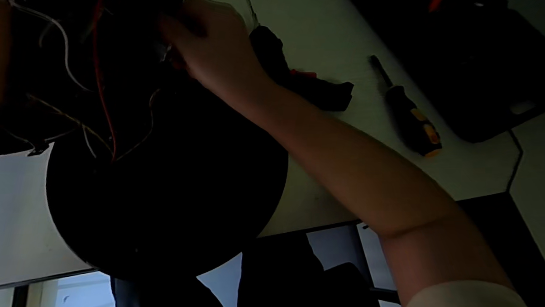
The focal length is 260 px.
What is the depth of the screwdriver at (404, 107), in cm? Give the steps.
Edges: (368, 57), (440, 149)
True size across the line of sight ≈ 15.9 cm
Size in pixels = sqrt((440 - 368)^2 + (149 - 57)^2) = 117 px
Depth = focal length * true size / size in pixels = 260 * 15.9 / 117 = 35.3 cm
